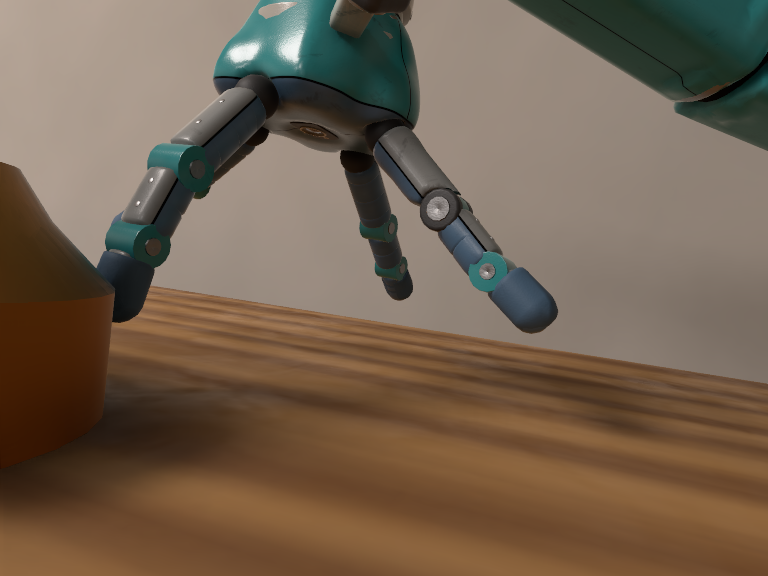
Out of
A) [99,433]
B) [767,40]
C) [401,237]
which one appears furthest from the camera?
[401,237]

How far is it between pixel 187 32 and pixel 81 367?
76.3cm

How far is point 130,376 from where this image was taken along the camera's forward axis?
7.49 inches

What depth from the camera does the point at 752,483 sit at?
0.155m

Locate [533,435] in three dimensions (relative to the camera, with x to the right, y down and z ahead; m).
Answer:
(0.046, 0.046, 0.177)

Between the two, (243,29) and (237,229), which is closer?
(243,29)

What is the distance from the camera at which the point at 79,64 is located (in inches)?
32.98

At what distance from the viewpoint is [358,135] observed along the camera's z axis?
22.7cm

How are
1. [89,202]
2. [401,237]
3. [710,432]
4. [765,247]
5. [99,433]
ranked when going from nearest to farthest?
1. [99,433]
2. [710,432]
3. [765,247]
4. [401,237]
5. [89,202]

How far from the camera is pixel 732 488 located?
0.489ft

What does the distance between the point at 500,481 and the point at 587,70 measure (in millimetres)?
562

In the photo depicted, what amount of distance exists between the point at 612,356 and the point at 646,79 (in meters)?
0.356

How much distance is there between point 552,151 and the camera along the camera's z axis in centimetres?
60.3

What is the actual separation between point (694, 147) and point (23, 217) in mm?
588

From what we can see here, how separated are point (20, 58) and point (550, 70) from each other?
31.39 inches

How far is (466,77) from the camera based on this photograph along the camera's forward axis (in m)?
0.635

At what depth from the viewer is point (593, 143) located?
589 millimetres

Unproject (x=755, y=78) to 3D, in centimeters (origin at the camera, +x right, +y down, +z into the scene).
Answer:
(16.8, -9.5, 25.9)

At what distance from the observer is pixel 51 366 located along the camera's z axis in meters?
0.118

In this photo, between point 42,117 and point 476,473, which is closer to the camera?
point 476,473

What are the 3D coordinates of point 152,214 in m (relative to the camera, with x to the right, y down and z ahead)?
(-0.070, -0.022, 0.171)

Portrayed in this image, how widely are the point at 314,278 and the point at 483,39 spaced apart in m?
0.335
